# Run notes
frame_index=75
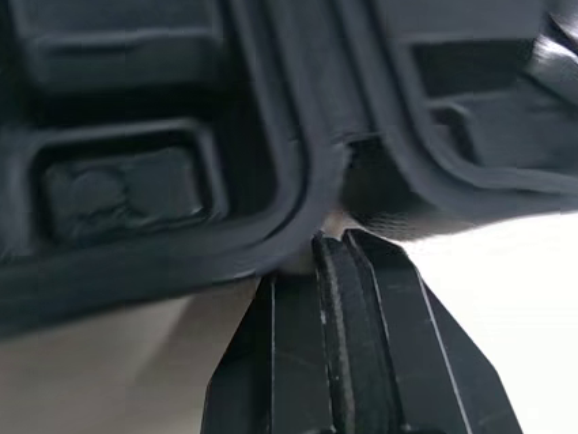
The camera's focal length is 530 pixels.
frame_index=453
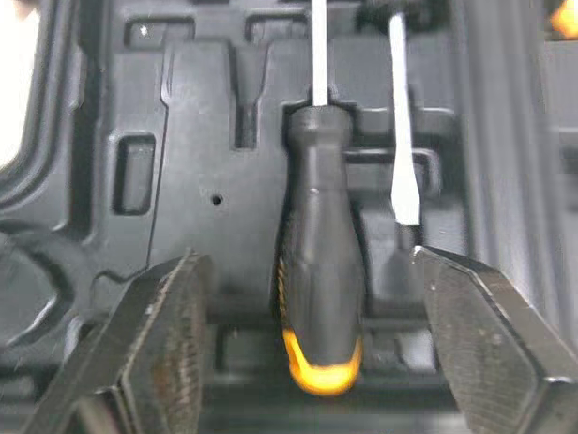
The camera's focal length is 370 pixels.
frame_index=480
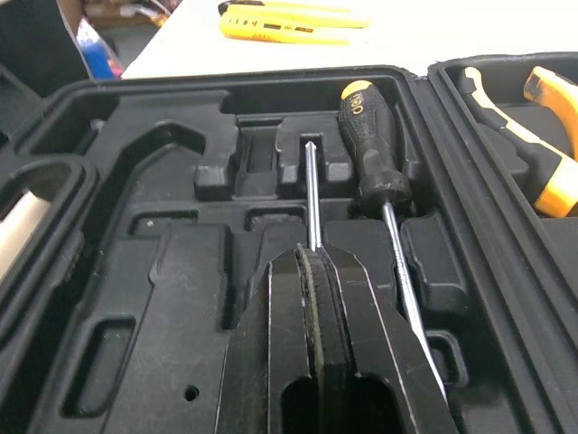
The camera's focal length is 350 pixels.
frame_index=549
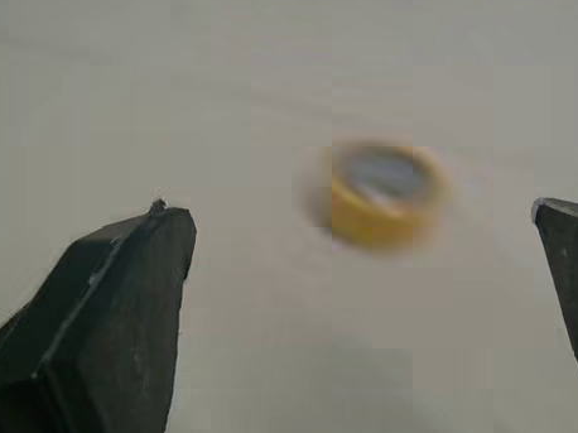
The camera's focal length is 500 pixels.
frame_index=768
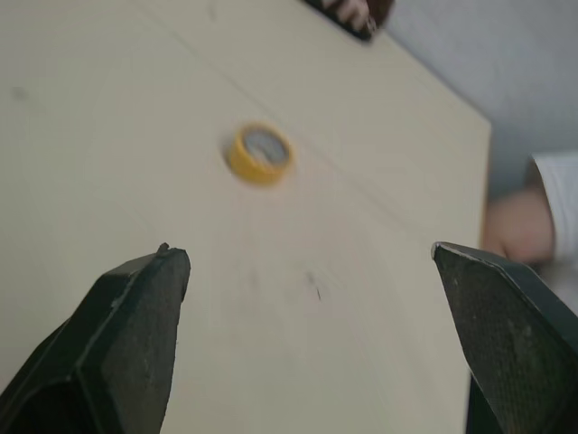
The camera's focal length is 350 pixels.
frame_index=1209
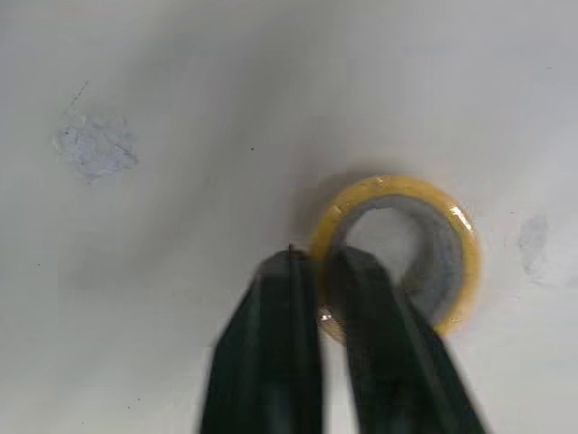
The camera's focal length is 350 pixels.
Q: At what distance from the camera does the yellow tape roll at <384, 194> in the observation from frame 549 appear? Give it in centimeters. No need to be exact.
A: 20
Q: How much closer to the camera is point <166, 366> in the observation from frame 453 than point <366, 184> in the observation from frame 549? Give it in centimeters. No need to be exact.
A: 14
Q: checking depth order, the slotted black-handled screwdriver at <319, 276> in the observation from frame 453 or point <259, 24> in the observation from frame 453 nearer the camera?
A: slotted black-handled screwdriver at <319, 276> in the observation from frame 453
